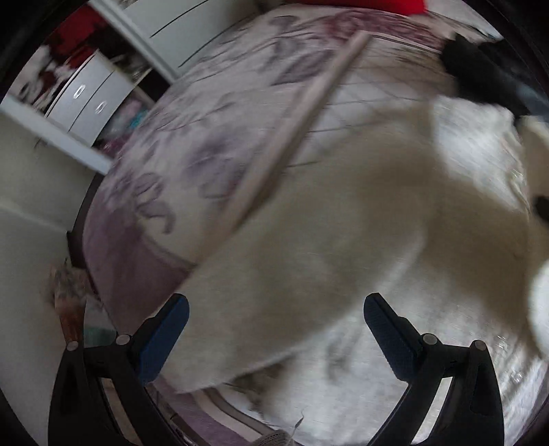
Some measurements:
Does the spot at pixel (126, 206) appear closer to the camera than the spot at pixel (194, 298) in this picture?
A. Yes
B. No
B

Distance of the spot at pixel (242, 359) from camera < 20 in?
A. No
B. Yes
B

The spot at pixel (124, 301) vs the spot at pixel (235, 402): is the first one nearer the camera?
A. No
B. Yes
A

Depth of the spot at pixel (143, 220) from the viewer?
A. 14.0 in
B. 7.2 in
A

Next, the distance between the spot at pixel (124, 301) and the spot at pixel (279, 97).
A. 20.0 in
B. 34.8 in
A

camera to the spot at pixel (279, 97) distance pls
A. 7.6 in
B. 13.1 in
B

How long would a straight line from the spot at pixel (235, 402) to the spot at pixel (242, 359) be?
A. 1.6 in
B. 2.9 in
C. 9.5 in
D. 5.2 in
B

